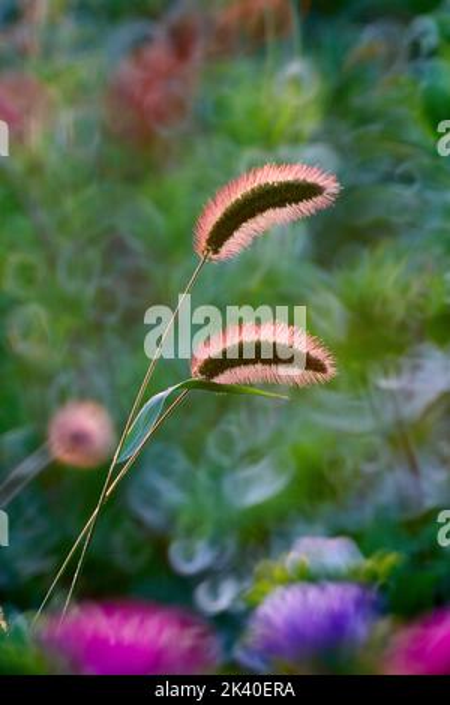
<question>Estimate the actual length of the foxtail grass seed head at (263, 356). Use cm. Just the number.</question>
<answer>5</answer>
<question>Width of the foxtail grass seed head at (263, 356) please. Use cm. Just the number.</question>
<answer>2</answer>
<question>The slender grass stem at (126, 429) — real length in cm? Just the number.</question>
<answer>15</answer>
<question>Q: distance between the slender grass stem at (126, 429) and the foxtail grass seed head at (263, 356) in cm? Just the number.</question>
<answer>7</answer>
